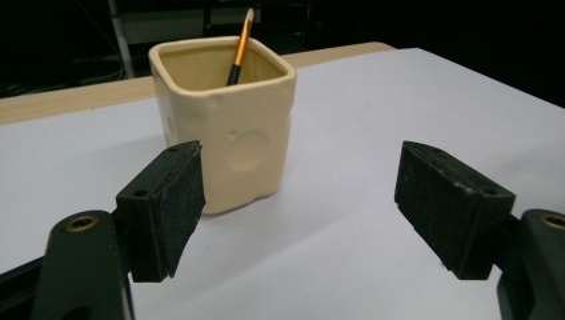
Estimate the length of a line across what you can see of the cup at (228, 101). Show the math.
True size ≈ 12.9 cm
Opposite edges: (216, 38), (249, 201)
Size in the image = sqrt((249 - 216)^2 + (201 - 38)^2) = 166 px
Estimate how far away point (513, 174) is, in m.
0.31
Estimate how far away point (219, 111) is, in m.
0.17
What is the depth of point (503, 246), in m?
0.07
